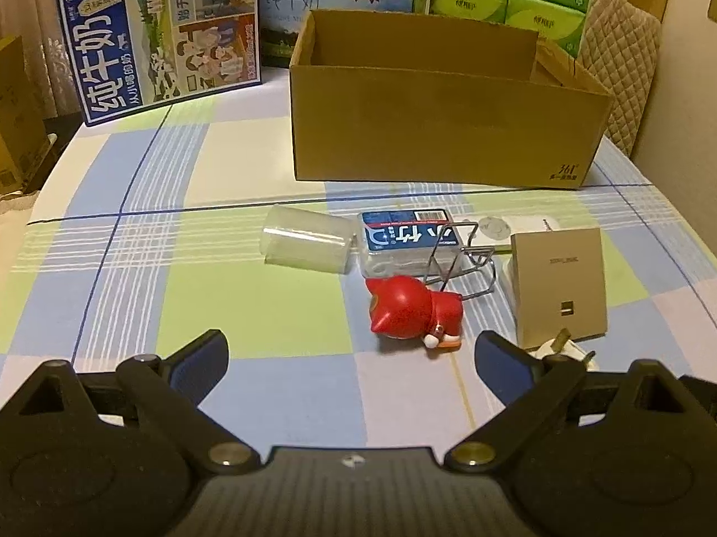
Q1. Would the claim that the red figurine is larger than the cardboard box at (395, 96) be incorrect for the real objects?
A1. yes

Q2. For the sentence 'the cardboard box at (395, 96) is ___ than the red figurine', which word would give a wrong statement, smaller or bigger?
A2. smaller

